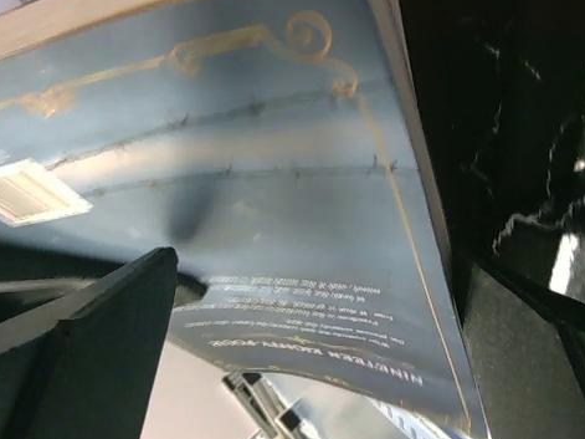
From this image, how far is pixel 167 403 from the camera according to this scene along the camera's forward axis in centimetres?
244.6

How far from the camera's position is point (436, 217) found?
11.7 centimetres

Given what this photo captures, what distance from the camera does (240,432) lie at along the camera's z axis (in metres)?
2.320

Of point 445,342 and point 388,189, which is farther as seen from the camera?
point 445,342

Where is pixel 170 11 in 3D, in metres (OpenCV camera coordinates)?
(-0.020, -0.034, 0.080)

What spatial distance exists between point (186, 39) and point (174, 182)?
49 millimetres

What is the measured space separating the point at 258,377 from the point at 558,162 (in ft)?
2.565

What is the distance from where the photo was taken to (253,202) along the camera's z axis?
0.126 m

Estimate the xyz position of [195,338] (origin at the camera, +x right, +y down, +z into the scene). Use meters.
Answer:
(-0.045, 0.055, 0.232)

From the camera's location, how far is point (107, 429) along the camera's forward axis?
10.5cm

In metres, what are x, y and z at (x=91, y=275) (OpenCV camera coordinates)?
(-0.068, 0.019, 0.168)

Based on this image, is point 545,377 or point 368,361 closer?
point 545,377

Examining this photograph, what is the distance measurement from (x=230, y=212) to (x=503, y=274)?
2.80 inches

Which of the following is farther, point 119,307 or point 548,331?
point 119,307

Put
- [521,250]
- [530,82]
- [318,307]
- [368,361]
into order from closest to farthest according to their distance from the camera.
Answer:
[530,82]
[521,250]
[318,307]
[368,361]

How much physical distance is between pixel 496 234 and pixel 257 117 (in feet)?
0.291

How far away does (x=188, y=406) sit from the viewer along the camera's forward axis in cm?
242.6

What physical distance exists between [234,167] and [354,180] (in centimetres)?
2.9

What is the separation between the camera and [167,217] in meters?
0.142

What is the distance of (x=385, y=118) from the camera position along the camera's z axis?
93 mm

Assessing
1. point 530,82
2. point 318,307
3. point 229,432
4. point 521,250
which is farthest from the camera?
point 229,432

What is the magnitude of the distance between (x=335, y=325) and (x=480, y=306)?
0.212 feet

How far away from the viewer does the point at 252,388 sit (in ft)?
2.764
